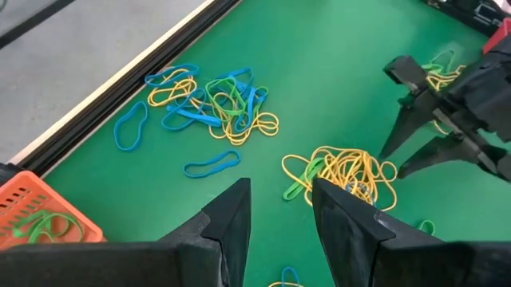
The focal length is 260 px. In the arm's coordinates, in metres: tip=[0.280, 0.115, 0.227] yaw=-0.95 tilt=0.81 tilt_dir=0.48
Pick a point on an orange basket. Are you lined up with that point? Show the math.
Orange basket: pixel (44, 219)
Going straight down, the gripper lands at: (241, 242)
Offset right in the image ~ -0.221 m
Offset up in the image ~ 0.021 m
Image right, in the arm's axes = (cos(yaw), sin(yaw)) = (cos(-0.95), sin(-0.95)) = (0.582, -0.813)
Image up, in the arm's axes = (-sin(yaw), cos(yaw)) = (0.813, 0.582)
Move = offset right * image right + offset up * image up = -0.221 * (0.582, -0.813) + 0.021 * (0.813, 0.582) = (-0.112, 0.192) m
Target = tip + move = (0.280, 0.115) + (-0.112, 0.192) = (0.168, 0.307) m
Distance to move = sqrt((-0.112)**2 + 0.192**2) = 0.222 m
Lined up (within 0.02 m)? 0.222 >= 0.02, so no
